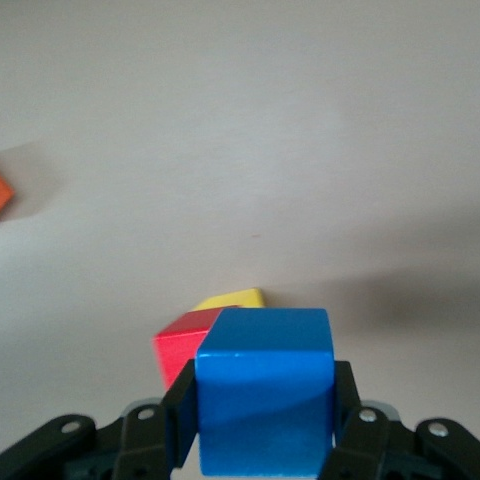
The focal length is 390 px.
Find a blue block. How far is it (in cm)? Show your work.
Location: (264, 359)
Opposite edges: (197, 392), (332, 392)
Size in pixels = 332 − 197 = 135 px
Physical size ≈ 4.8 cm
Distance from the camera = focal length × physical size ÷ size in pixels = 390 × 4.8 ÷ 135 = 13.9 cm
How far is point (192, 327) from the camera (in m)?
0.256
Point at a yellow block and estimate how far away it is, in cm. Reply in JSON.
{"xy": [250, 297], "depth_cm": 33.3}
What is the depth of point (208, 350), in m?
0.137
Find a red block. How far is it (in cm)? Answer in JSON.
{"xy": [177, 342], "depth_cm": 25.1}
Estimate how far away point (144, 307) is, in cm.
36.7
